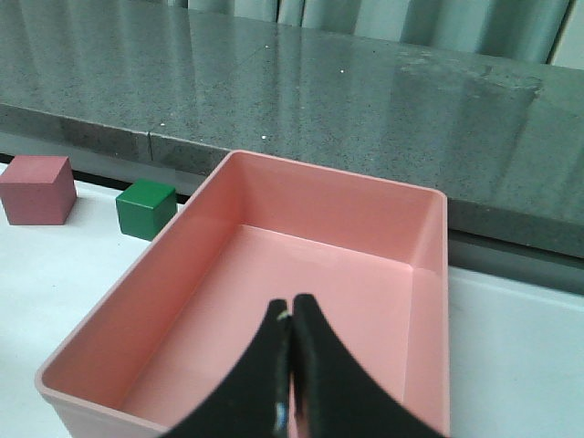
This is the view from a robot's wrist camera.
Which of pixel column 458, row 245 and pixel column 191, row 347 is at the front, depth-wise?
pixel column 191, row 347

Check the photo: how much farther is pixel column 88, row 264 than pixel column 426, row 281, in m? Just the number.
0.065

Estimate the distance that separates pixel column 476, row 177 and pixel column 458, row 245. In m, please. Just the number.
0.080

please estimate depth for pixel column 476, row 177
In m, please. Just the number.
0.512

Please give distance of pixel column 88, row 264 from pixel column 426, row 281. In m, please. Just the number.
0.348

What depth would a depth sensor at the camera report for pixel column 272, row 197, in m? Just the number.
0.510

Distance of pixel column 452, row 215 from the lens, in m? Just the number.
0.480

